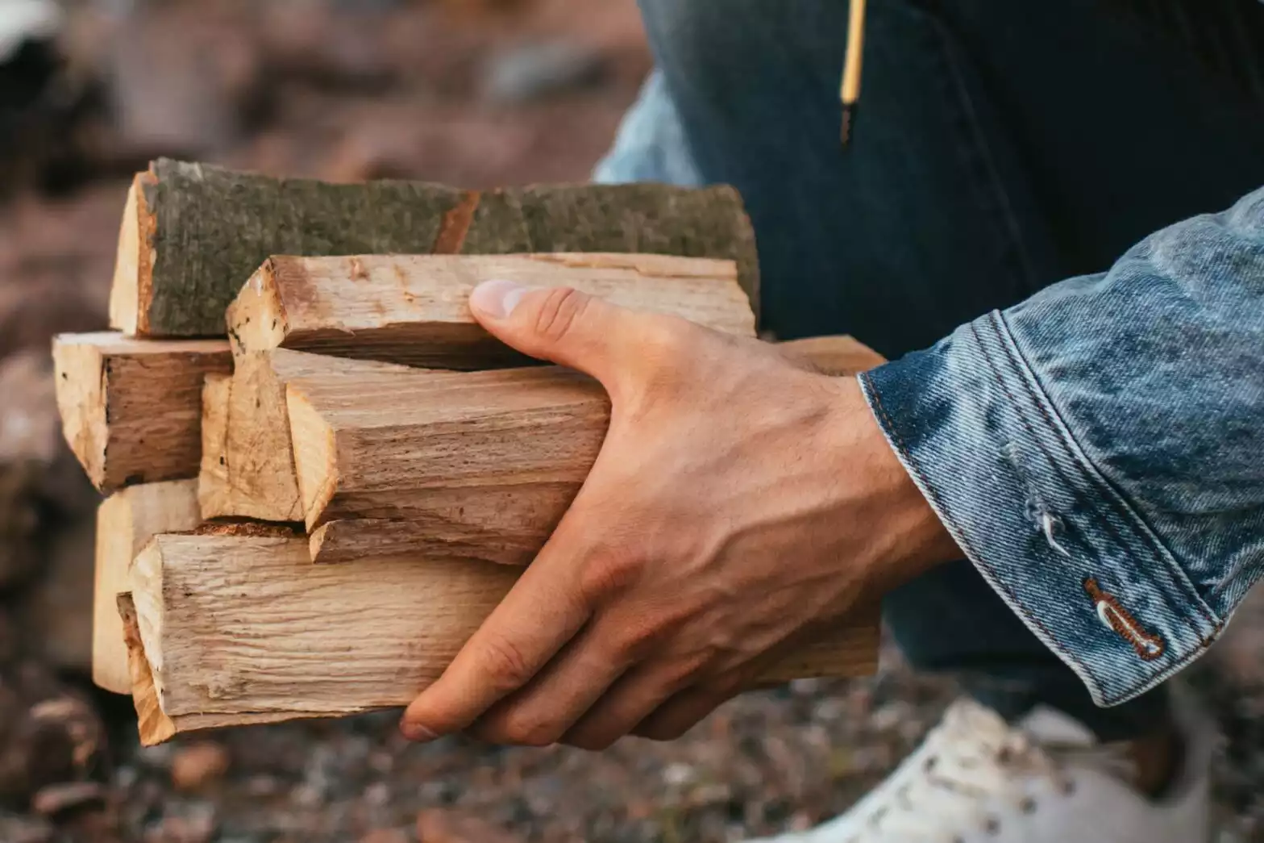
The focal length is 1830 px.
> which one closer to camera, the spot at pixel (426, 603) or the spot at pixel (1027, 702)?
Should be the spot at pixel (426, 603).
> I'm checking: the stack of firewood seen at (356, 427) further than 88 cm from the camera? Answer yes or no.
no
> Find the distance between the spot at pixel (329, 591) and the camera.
It's roughly 53.8 cm from the lens.
